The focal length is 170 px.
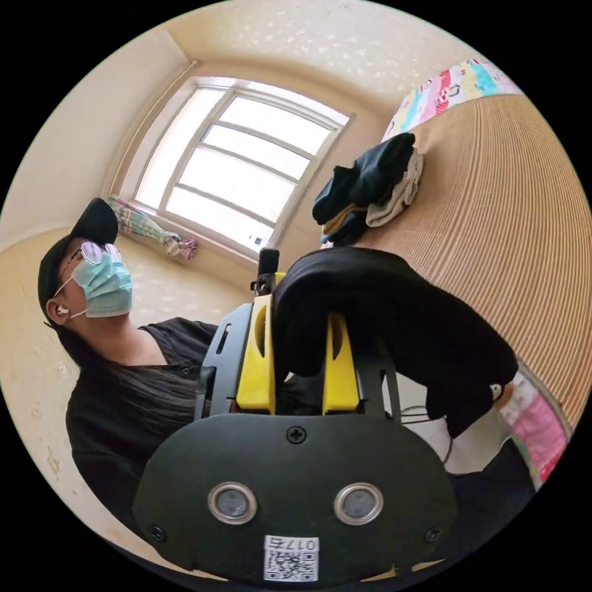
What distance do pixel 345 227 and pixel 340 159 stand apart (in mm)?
1069

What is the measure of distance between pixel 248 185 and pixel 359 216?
1259 millimetres

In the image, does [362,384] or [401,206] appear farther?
[401,206]

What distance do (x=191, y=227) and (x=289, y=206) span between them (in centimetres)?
94.9

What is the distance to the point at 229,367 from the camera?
0.070 metres

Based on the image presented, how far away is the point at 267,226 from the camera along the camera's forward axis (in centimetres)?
144.7

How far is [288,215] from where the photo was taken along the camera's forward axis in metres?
1.349

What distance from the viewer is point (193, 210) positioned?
4.487 feet

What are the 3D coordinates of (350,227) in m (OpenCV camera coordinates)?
(0.199, -0.270, 0.584)

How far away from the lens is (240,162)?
1237 mm

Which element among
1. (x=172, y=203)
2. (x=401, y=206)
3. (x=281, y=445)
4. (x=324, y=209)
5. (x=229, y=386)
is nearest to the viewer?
(x=281, y=445)

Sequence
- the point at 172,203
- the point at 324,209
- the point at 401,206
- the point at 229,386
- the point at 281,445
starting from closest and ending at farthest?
the point at 281,445
the point at 229,386
the point at 401,206
the point at 324,209
the point at 172,203

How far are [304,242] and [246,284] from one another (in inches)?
25.03

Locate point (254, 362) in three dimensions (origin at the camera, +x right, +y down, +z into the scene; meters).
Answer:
(-0.018, 0.027, 0.073)

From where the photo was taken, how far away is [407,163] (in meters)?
0.360

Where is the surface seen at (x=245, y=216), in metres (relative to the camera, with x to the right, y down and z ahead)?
(-0.463, -0.757, 1.417)

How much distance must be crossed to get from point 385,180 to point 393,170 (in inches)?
1.80

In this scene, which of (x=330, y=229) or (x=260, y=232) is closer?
(x=330, y=229)

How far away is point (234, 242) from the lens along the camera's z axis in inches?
56.67

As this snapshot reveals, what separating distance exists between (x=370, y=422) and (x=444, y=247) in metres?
0.346

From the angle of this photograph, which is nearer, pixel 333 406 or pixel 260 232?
pixel 333 406

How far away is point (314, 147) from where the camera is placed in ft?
3.969

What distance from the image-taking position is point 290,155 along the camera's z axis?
1232 mm
